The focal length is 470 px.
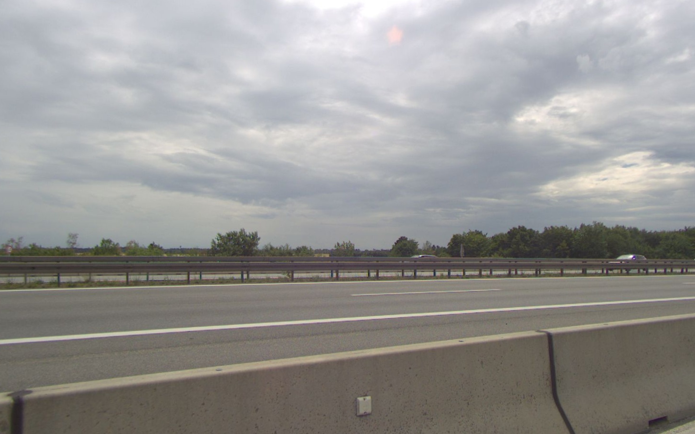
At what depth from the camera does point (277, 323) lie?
27.0 ft

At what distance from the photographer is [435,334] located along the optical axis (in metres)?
7.49

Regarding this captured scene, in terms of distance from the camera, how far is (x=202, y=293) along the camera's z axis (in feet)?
40.2

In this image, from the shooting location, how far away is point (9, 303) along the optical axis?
9603 millimetres

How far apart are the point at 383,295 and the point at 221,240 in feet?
133

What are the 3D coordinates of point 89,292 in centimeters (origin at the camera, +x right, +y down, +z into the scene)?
(-672, 188, 1193)

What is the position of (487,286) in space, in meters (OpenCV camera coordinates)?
(4.79, 2.29, 16.18)

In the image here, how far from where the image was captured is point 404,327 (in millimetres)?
8110

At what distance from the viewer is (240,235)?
52.0 m

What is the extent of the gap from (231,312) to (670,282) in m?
18.4

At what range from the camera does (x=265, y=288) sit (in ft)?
44.4

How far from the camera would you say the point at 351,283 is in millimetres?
15891

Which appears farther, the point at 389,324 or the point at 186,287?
the point at 186,287

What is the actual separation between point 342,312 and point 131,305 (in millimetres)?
4551

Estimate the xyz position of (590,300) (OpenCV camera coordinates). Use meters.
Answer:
(6.43, 2.14, 12.53)

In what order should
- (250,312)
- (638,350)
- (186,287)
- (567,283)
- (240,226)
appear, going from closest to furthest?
(638,350) < (250,312) < (186,287) < (567,283) < (240,226)

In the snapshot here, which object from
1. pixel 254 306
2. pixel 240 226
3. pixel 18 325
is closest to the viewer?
pixel 18 325

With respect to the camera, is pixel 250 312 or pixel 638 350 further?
pixel 250 312

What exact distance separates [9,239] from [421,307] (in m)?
49.0

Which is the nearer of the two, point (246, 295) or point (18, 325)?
point (18, 325)

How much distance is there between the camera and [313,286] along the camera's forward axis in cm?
1469

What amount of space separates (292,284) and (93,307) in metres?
6.71

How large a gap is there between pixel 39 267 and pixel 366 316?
11004 millimetres
